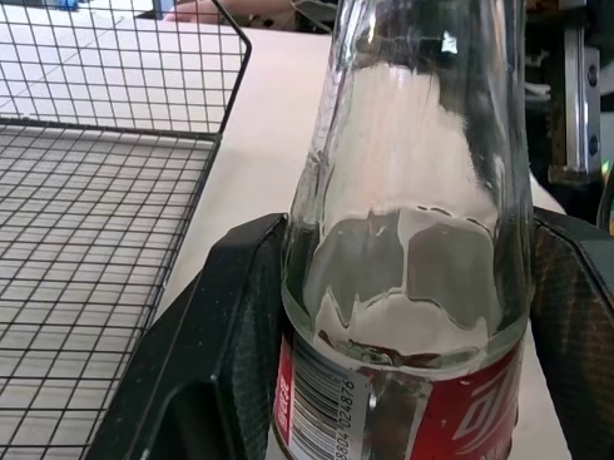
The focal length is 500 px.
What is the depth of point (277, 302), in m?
0.085
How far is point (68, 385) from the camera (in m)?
0.176
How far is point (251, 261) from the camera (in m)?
0.077
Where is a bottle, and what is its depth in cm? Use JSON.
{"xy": [412, 62], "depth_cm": 7.3}
